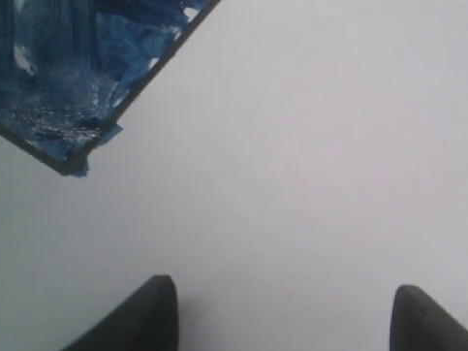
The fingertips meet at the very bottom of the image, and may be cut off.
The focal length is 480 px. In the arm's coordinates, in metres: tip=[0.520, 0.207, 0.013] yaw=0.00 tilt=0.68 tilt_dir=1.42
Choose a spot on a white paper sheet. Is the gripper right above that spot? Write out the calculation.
White paper sheet: pixel (373, 145)
Spot straight below the gripper: (285, 340)
Gap right in the image ≈ 0.028 m
Gap up in the image ≈ 0.061 m
Image right, in the arm's axes = (cos(yaw), sin(yaw)) = (cos(0.00), sin(0.00)) = (1.000, 0.000)
Image up, in the arm's axes = (-sin(yaw), cos(yaw)) = (0.000, 1.000)
Move = gap right × image right + gap up × image up = 0.028 × (1.000, 0.000) + 0.061 × (0.000, 1.000) = (0.028, 0.061) m
Goal = tip + move = (0.520, 0.207) + (0.028, 0.061) = (0.548, 0.268) m
Length of the move = √(0.028² + 0.061²) = 0.067 m
Lined up (within 0.02 m)? 0.067 ≥ 0.02, so no
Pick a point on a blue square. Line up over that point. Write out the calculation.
Blue square: pixel (64, 68)
Spot straight below the gripper: (285, 340)
Gap right in the image ≈ -0.069 m
Gap up in the image ≈ 0.078 m
Image right, in the arm's axes = (cos(yaw), sin(yaw)) = (cos(0.00), sin(0.00)) = (1.000, 0.000)
Image up, in the arm's axes = (-sin(yaw), cos(yaw)) = (0.000, 1.000)
Move = gap right × image right + gap up × image up = -0.069 × (1.000, 0.000) + 0.078 × (0.000, 1.000) = (-0.069, 0.078) m
Goal = tip + move = (0.520, 0.207) + (-0.069, 0.078) = (0.451, 0.285) m
Length of the move = √((-0.069)² + 0.078²) = 0.104 m
Already lined up (within 0.02 m)? 0.104 ≥ 0.02, so no
